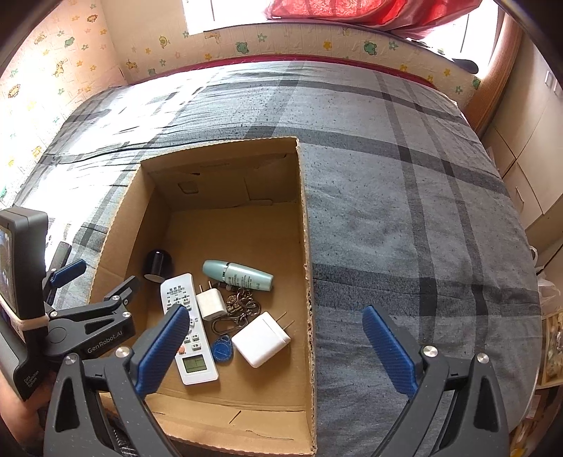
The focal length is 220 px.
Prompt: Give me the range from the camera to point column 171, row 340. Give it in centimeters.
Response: 8.9 centimeters from the camera.

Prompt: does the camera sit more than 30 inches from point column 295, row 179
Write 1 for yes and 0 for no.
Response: 0

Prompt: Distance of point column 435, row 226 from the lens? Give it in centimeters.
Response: It's 28.5 centimeters away.

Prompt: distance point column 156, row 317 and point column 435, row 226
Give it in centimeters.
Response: Close to 44.3 centimeters.

